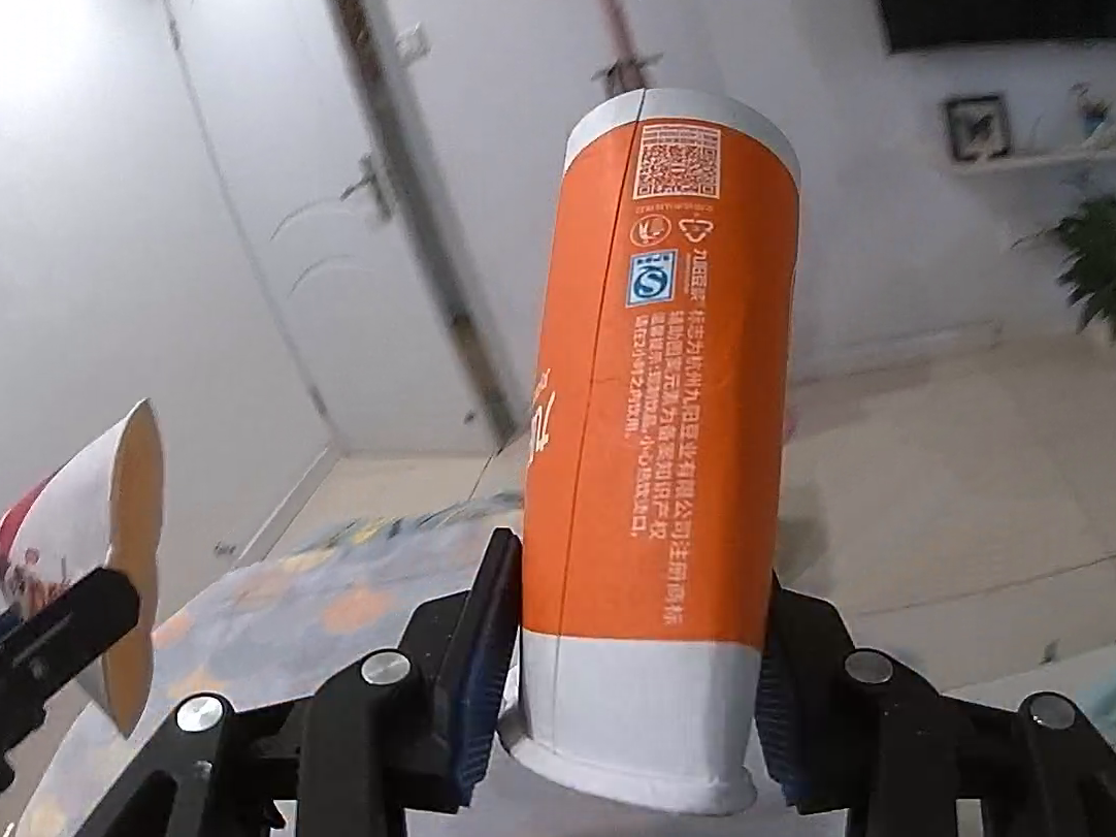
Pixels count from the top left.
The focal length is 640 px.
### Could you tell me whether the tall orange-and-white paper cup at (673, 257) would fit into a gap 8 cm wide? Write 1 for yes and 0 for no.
1

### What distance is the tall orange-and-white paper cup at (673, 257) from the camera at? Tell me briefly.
The tall orange-and-white paper cup at (673, 257) appears at a camera distance of 3.5 in.

